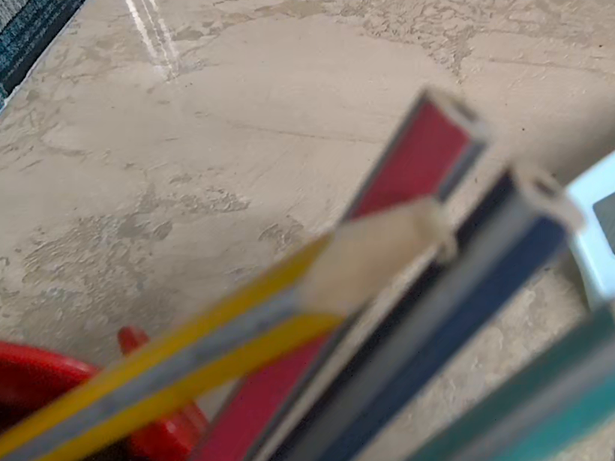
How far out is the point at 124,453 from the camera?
10.0 cm

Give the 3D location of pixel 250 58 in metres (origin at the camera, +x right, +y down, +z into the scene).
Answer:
(-0.033, -0.098, 0.302)

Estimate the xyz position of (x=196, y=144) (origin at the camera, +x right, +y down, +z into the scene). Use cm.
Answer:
(-5.6, -4.4, 27.0)

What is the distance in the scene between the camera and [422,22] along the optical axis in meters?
0.294

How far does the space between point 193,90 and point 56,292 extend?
12.3 centimetres

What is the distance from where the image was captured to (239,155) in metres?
0.260

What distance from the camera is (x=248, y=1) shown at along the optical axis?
1.103ft

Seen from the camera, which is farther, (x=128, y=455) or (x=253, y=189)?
(x=253, y=189)

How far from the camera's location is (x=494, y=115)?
24.4 centimetres

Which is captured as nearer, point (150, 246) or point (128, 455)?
point (128, 455)

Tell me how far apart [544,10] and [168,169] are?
0.776ft

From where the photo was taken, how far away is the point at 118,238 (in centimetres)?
24.7

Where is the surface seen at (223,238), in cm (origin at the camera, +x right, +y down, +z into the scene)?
(-3.6, 0.2, 23.6)

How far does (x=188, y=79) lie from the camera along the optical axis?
30.2cm

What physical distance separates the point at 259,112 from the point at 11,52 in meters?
0.214

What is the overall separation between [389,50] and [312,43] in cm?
4.8

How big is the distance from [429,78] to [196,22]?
162 mm

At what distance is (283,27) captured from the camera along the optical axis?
1.028 ft

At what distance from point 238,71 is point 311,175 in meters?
0.092

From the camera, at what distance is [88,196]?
26.4cm
